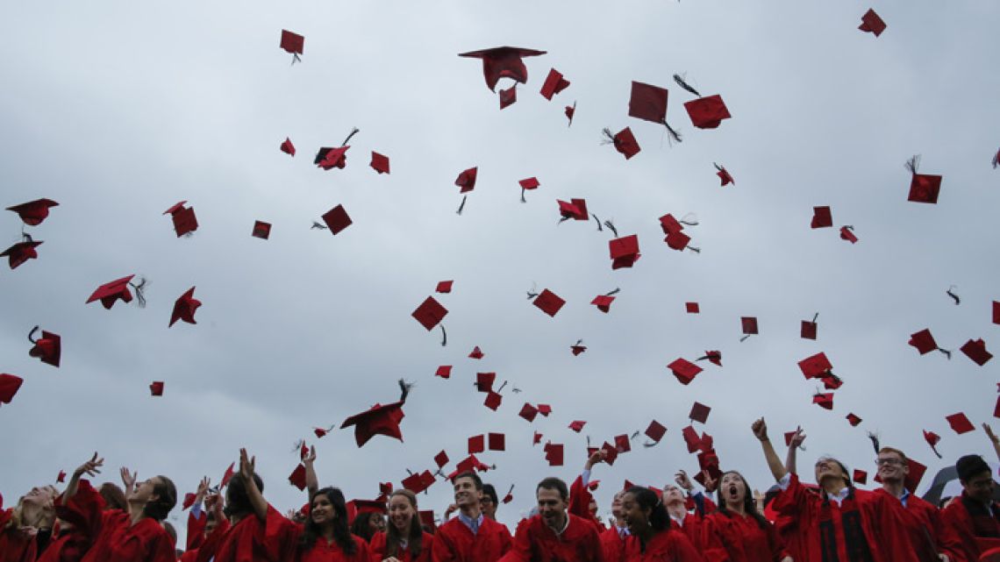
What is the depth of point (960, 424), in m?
9.750
